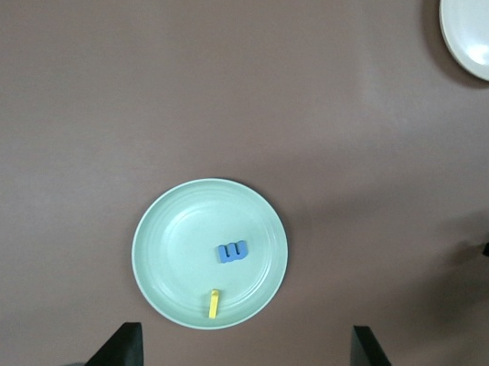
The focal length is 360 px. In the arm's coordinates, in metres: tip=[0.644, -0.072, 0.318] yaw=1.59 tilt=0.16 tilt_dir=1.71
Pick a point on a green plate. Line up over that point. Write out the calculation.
Green plate: at (201, 214)
Where the gripper would land: (226, 239)
Error right in the image ≈ -0.031 m
Error up in the image ≈ 0.035 m
Image right, in the arm's axes = (cos(yaw), sin(yaw)) = (cos(1.59), sin(1.59)) = (-0.019, 1.000)
Image up, in the arm's axes = (-sin(yaw), cos(yaw)) = (-1.000, -0.019)
Move = error right × image right + error up × image up = -0.031 × (-0.019, 1.000) + 0.035 × (-1.000, -0.019) = (-0.034, -0.032) m
Goal = tip + move = (0.644, -0.072) + (-0.034, -0.032) = (0.610, -0.104) m
Distance to move = √((-0.034)² + (-0.032)²) = 0.047 m
Lined up before the move (within 0.02 m)? 0.047 ≥ 0.02, so no
